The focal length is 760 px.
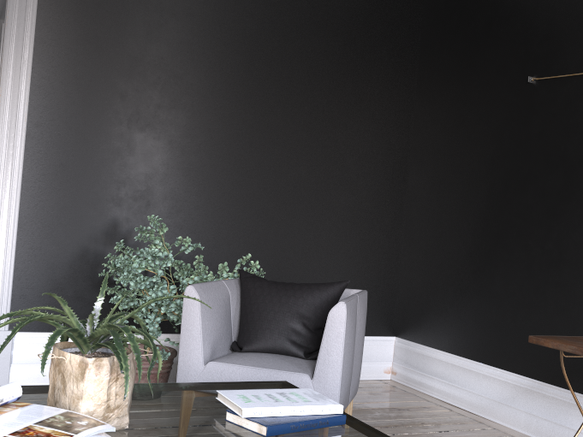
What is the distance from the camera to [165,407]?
2206mm

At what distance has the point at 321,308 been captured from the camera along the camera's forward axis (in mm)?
3851

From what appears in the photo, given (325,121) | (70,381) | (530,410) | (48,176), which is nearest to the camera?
(70,381)

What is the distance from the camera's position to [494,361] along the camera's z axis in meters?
4.80

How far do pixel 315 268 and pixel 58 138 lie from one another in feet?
6.54

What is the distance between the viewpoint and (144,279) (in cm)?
413

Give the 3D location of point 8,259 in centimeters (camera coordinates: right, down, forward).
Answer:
(-171, 25, 467)

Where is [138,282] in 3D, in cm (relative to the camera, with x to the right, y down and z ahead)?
(-83, 35, 413)

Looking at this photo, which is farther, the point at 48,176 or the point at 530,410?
the point at 48,176

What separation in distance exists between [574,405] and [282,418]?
266cm

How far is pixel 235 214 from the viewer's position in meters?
5.29

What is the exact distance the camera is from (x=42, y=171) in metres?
4.77

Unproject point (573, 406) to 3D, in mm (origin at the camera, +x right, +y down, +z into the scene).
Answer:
(1562, 1045, 4145)

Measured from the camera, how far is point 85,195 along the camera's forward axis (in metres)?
4.87

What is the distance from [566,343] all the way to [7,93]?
11.4 feet

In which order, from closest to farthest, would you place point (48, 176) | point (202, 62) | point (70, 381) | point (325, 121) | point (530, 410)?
point (70, 381), point (530, 410), point (48, 176), point (202, 62), point (325, 121)

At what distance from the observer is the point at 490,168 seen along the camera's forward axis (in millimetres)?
4994

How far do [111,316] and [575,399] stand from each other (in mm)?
2297

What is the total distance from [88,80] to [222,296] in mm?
1876

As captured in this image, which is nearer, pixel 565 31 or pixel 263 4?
pixel 565 31

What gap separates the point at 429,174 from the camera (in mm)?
5627

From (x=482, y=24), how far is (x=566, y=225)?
1.65 meters

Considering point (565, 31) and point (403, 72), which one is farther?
point (403, 72)
